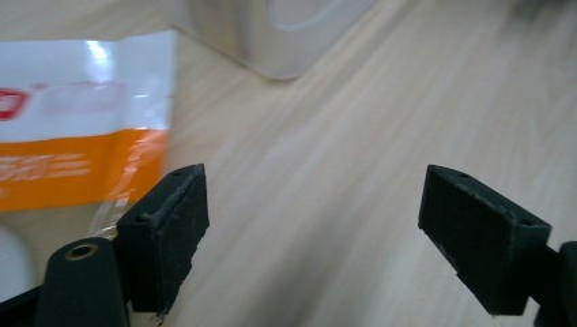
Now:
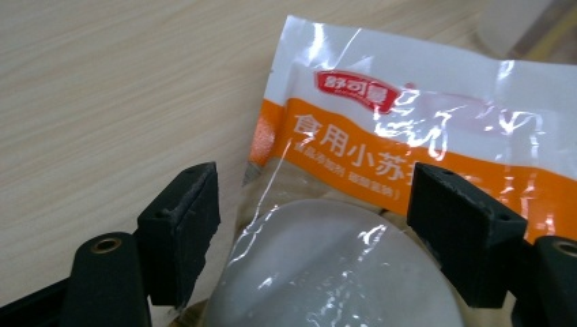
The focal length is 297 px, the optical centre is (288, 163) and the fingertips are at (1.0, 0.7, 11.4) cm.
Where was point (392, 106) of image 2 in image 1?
[19, 110]
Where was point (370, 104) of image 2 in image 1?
out of view
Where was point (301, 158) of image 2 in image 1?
out of view
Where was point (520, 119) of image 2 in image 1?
[125, 89]
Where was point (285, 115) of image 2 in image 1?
out of view
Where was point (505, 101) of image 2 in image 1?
[117, 77]
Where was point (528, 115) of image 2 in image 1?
[131, 84]
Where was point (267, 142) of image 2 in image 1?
out of view
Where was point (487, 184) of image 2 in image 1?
[90, 156]
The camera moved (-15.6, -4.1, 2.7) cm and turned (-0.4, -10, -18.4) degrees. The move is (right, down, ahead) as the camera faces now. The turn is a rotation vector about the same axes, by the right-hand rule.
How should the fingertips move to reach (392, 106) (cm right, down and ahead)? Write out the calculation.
Same point in image 1: (19, 110)
Lens distortion: small
With the camera's turn undone = (19, 110) rotated by (0.4, 10, 18.4) degrees = (126, 49)
Shift in x = 126 - 392 = -266 px
Pixels from centre = 126 - 288 = -162 px
Depth = (focal length * move right - pixels from centre * move ahead) / shift = (297 * (-15.6) - (-162) * 2.7) / (-266) = (-4633.2 - (-437.4)) / (-266) = -4195.8 / (-266) = 15.8 cm
Right of the camera = (x - centre x) * depth / focal length = (392 - 288) * 15.8 / 297 = 5.5 cm
Down from the camera = (y - centre y) * depth / focal length = (106 - 163) * 15.8 / 297 = -3.0 cm
From the fingertips = (right, down, depth) - fingertips = (5.5, -3.0, 15.8) - (1.0, 0.7, 11.4) = (4.5, -3.7, 4.4) cm
Between the fingers? no
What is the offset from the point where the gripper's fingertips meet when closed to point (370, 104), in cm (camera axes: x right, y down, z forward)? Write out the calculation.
Same point in image 1: out of view, so can't triangulate
Depth by eye ≈ 15.5 cm
Right of the camera = (x - centre x) * depth / focal length = (370 - 288) * 15.5 / 297 = 4.3 cm
Down from the camera = (y - centre y) * depth / focal length = (104 - 163) * 15.5 / 297 = -3.1 cm
From the fingertips = (right, down, depth) - fingertips = (4.3, -3.1, 15.5) - (1.0, 0.7, 11.4) = (3.3, -3.8, 4.1) cm
Between the fingers? no
